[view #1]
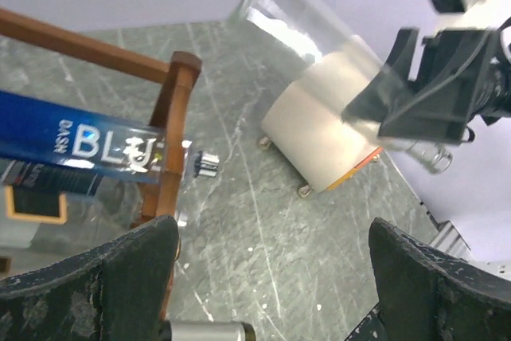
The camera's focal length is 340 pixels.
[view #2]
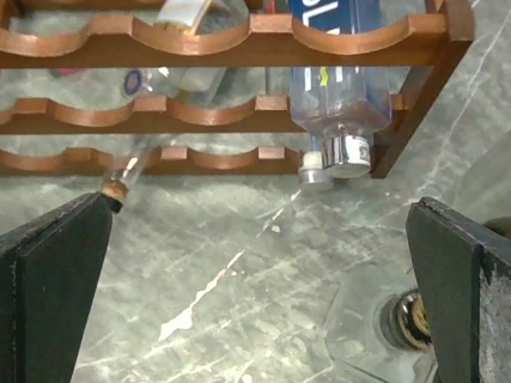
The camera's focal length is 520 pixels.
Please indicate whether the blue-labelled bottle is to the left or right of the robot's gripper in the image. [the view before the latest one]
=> left
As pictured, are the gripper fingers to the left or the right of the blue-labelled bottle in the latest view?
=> left
